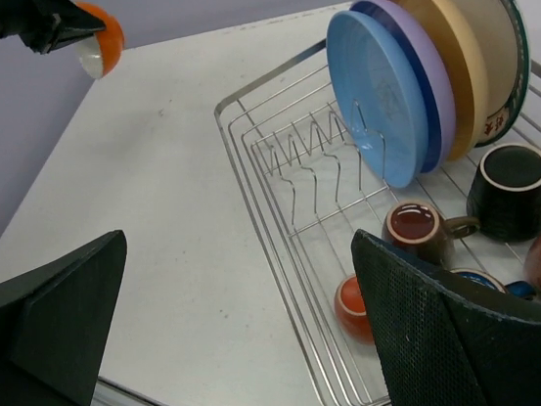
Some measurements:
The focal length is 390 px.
From the hand's current position, the tan plate at pixel (x=434, y=11) is to the right.
Looking down the gripper's axis, the fingertips are behind the tan plate at pixel (x=434, y=11) by 24 centimetres.
The along-axis distance from the fingertips to the dish rack at pixel (x=308, y=187) works out to 24 centimetres.
From the viewpoint of this photo, the black mug at pixel (x=507, y=194) is 31 centimetres away.
Measured sideways from the fingers, the position of the blue plate at pixel (x=372, y=73) is 15 centimetres to the right.
Measured along the approach axis, the fingertips are short of the lavender plate at pixel (x=393, y=18) by 24 centimetres.
